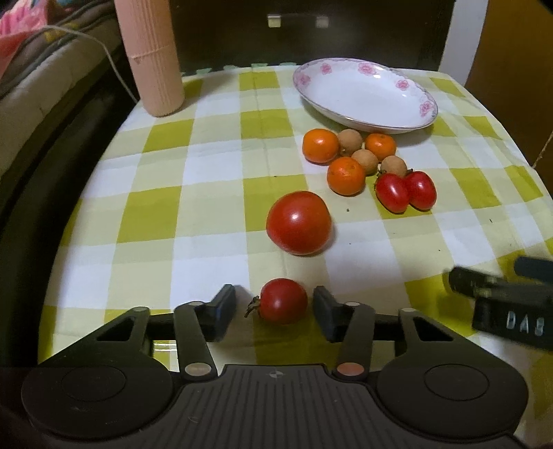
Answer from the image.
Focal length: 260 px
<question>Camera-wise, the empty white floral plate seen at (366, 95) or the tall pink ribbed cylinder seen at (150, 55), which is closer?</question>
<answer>tall pink ribbed cylinder</answer>
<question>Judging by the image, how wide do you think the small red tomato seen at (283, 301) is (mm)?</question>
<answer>29</answer>
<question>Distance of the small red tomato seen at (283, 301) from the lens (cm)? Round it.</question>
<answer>14</answer>
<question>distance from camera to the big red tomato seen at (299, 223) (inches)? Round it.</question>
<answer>6</answer>
